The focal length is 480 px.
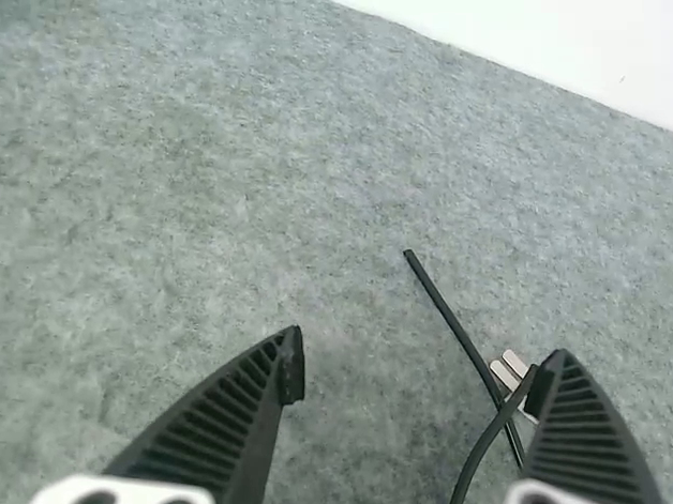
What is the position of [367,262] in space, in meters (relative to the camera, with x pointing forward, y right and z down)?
(0.246, 0.016, 0.005)

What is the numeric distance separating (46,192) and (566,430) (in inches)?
8.32

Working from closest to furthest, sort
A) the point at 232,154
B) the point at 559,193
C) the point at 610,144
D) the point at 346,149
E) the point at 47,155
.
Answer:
the point at 47,155 → the point at 232,154 → the point at 346,149 → the point at 559,193 → the point at 610,144

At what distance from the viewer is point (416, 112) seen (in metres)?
0.332

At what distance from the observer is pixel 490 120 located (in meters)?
0.358

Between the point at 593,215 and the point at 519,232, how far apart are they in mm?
76

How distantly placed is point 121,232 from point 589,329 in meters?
0.252

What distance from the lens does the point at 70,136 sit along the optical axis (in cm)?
22.7

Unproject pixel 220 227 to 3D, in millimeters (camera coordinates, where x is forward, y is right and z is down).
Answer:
(227, -54, -12)

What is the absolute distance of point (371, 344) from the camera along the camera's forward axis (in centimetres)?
22.0

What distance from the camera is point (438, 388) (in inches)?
8.64

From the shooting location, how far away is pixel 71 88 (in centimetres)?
24.3

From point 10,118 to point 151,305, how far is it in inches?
4.48

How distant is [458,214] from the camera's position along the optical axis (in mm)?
290

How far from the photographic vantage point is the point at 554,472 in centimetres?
8.8

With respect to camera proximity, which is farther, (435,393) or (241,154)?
(241,154)

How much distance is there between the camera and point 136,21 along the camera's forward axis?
0.285m

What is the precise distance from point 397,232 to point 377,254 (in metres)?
0.021

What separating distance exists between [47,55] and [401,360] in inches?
9.20

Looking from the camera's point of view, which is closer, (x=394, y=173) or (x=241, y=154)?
(x=241, y=154)

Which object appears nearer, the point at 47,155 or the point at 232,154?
the point at 47,155

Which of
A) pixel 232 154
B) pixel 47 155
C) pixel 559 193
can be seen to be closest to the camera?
pixel 47 155

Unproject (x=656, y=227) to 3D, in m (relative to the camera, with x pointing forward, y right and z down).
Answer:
(0.356, 0.238, -0.018)
